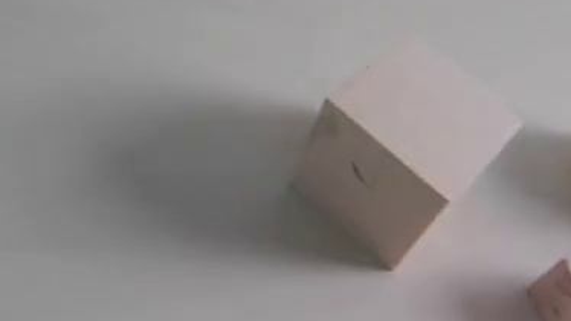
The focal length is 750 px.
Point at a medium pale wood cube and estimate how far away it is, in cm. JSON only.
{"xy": [403, 138], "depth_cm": 37.1}
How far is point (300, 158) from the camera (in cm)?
40.8
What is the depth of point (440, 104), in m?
0.39
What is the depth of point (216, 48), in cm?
46.6
